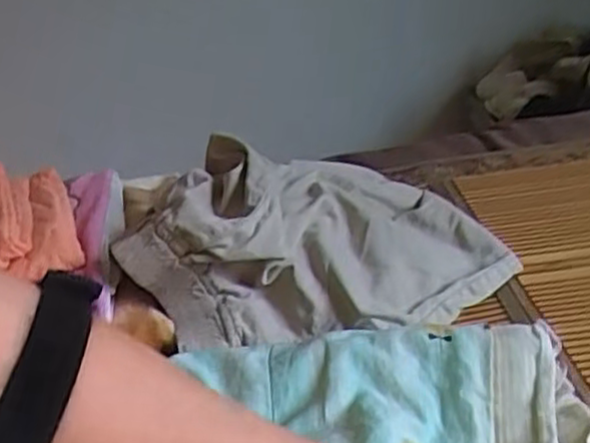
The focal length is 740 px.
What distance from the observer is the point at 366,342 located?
1.703 feet

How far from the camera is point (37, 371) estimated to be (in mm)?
242

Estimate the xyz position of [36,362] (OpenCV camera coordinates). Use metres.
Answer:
(-0.086, 0.047, 0.242)

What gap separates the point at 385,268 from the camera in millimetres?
629

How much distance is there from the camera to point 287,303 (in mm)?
608

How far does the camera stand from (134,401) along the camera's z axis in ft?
0.859

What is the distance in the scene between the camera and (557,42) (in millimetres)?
1349

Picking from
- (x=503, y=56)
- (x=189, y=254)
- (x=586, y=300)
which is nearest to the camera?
(x=189, y=254)

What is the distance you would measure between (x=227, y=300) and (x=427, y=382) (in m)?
0.186

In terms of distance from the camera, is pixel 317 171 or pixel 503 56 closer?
pixel 317 171

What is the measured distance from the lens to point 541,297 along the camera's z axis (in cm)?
64.7

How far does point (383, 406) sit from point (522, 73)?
104.3cm

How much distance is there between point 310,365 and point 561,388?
0.174 metres

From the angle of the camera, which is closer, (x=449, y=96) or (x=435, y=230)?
(x=435, y=230)

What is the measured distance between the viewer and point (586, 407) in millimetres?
501

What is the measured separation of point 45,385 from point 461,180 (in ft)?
2.100

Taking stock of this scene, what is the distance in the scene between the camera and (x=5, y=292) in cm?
24.6

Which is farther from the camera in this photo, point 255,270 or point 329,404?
point 255,270

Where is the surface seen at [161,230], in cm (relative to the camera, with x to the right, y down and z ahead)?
(-10.6, 0.7, 58.3)

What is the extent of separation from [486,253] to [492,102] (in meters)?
0.813

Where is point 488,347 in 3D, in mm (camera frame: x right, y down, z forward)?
(133, 87, 513)

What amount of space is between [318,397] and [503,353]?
0.133 metres

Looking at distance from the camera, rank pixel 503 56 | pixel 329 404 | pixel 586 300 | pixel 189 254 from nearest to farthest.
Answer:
pixel 329 404 → pixel 189 254 → pixel 586 300 → pixel 503 56
